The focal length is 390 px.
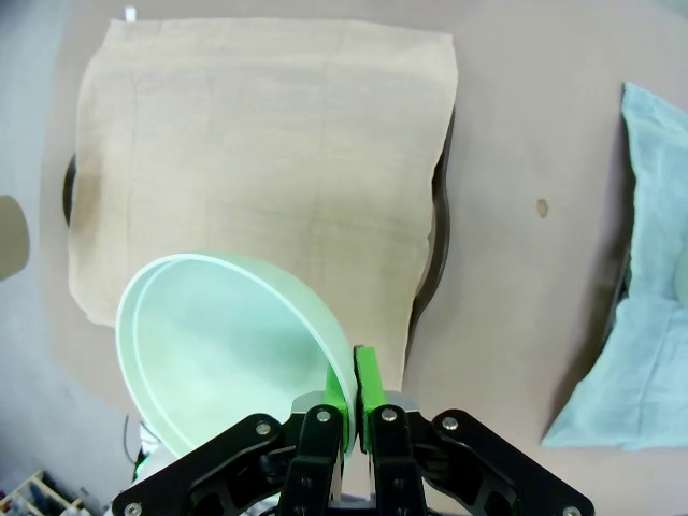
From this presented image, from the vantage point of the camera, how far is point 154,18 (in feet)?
1.10

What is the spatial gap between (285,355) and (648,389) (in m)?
0.38

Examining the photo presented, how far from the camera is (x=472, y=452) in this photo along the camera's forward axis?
0.09 metres

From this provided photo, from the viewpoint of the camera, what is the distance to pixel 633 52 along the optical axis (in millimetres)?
255

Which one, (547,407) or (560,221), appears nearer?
(560,221)

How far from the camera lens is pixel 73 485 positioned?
2.00m

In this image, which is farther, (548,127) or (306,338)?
(548,127)

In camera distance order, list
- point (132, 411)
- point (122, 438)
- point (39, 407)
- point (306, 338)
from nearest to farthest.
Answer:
point (306, 338) < point (132, 411) < point (122, 438) < point (39, 407)

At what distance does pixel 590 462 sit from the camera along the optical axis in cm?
34.6

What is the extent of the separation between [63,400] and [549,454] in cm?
240.9

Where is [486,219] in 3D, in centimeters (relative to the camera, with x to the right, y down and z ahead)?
(11.9, -4.1, 32.0)

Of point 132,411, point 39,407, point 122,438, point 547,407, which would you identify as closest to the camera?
point 547,407

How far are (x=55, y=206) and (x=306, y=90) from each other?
375mm

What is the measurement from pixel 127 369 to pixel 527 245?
0.31 m

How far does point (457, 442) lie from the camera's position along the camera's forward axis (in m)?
0.09

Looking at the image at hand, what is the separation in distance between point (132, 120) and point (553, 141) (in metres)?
0.42

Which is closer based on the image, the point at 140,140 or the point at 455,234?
the point at 455,234

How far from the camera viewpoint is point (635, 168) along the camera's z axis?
0.839ft

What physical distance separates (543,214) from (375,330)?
18.2cm

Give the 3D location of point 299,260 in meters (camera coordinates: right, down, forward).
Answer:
(-0.044, -0.006, 0.352)

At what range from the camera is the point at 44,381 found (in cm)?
176.4

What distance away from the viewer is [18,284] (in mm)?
1647

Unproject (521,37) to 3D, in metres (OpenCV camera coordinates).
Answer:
(0.152, -0.202, 0.278)
